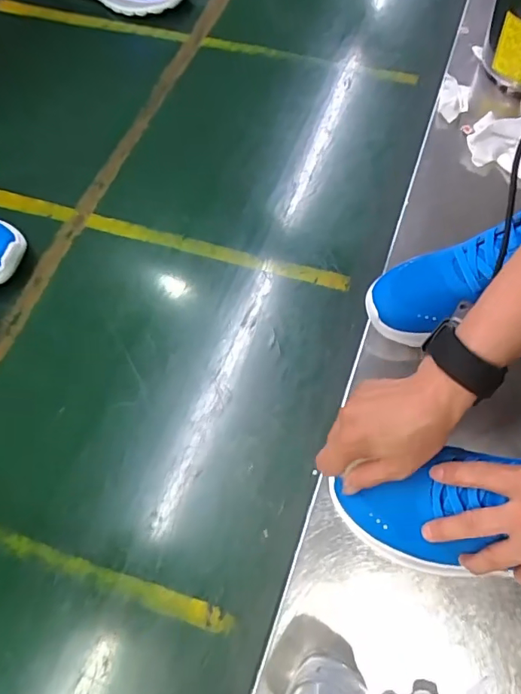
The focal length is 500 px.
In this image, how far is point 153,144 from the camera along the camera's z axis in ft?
2.15

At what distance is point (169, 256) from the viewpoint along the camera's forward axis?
23.12 inches

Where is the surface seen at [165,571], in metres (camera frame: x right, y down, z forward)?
(-0.079, 0.198, 0.460)

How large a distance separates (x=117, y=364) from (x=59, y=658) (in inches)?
10.18

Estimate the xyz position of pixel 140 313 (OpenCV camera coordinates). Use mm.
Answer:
(-125, -37, 562)

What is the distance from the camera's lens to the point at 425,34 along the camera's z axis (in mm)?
707

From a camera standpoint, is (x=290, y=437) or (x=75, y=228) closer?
(x=290, y=437)

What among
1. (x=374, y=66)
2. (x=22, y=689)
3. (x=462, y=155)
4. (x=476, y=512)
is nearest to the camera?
(x=476, y=512)

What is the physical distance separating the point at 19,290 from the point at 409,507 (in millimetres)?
483

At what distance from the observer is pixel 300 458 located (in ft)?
1.57

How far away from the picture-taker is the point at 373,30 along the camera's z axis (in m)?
0.73

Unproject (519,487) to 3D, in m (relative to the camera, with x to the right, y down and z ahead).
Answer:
(0.169, 0.092, 0.304)

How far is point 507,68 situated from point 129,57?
56.1cm

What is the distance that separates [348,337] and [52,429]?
306 mm

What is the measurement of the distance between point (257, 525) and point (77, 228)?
0.41 m

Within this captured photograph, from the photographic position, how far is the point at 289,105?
67.1cm

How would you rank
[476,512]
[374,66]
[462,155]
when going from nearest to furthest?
1. [476,512]
2. [462,155]
3. [374,66]

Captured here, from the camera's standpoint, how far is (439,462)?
0.36 m

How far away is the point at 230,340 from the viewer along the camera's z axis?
0.54 m

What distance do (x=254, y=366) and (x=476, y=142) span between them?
367 millimetres

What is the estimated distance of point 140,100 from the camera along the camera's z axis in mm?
793

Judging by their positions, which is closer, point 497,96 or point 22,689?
point 22,689

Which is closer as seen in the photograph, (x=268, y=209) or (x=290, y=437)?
(x=290, y=437)
